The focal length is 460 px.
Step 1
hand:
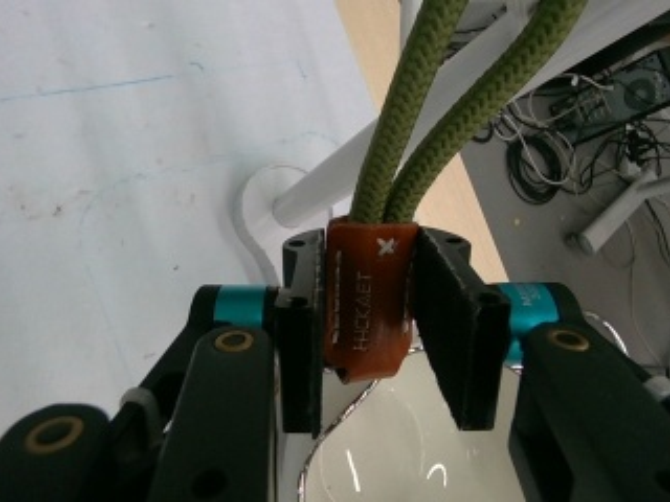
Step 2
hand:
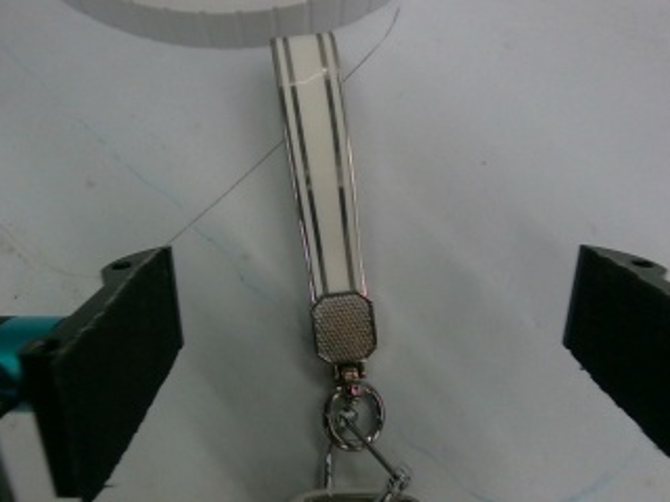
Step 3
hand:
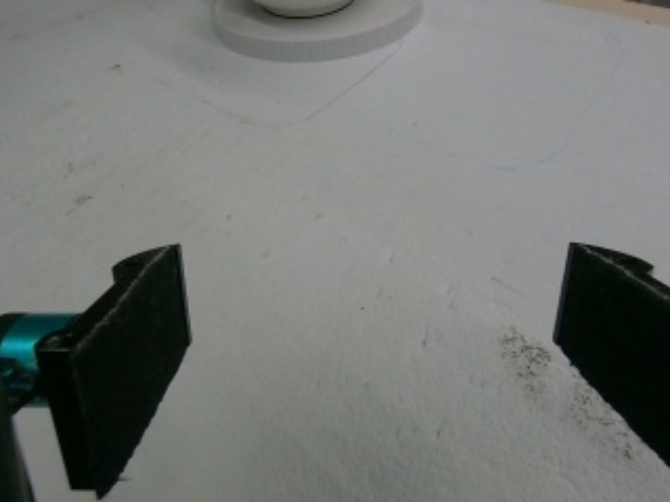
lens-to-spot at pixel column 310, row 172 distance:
240 millimetres
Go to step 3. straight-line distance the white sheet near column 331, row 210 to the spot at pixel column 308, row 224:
14 millimetres
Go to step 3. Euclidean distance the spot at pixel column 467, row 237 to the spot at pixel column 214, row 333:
117 millimetres
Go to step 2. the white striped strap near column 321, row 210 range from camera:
121 millimetres
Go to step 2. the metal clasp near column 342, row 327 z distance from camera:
117 millimetres
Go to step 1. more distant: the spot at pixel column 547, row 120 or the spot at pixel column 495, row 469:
the spot at pixel column 547, row 120
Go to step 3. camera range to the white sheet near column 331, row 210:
222 millimetres
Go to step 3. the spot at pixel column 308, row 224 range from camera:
216 millimetres
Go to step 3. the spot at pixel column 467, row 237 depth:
206 millimetres
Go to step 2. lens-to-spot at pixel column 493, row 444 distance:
123 millimetres
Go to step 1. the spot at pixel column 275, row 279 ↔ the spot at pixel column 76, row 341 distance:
102 millimetres
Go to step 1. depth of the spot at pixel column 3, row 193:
209 millimetres
